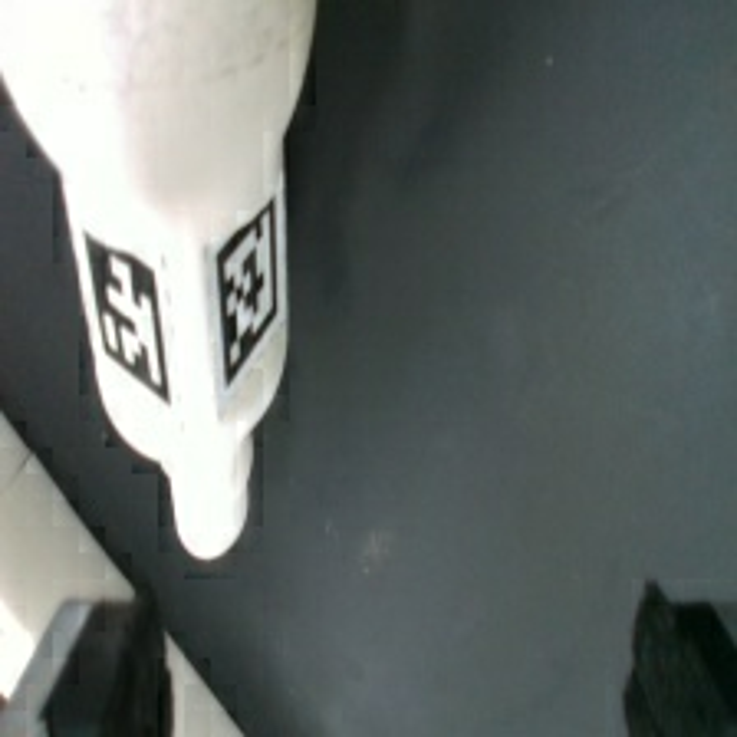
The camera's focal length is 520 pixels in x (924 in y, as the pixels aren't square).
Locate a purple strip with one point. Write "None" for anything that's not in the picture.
None
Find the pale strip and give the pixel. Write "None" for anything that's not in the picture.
(41, 511)
